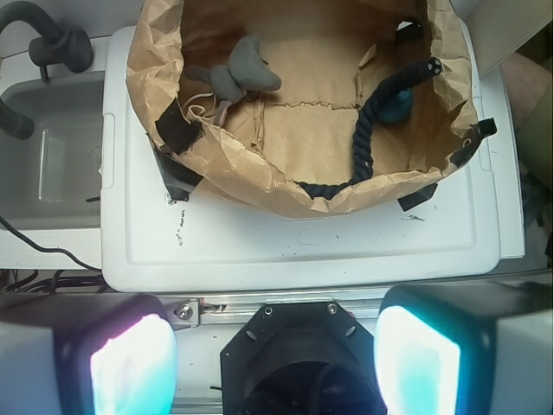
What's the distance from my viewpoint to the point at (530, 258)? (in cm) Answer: Around 29.2cm
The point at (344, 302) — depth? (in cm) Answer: Around 28.0cm
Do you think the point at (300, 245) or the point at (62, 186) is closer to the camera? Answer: The point at (300, 245)
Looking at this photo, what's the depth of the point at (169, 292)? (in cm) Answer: Around 29.1cm
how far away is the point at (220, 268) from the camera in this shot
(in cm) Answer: Around 28.8cm
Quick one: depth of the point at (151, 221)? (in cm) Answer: Around 29.5cm
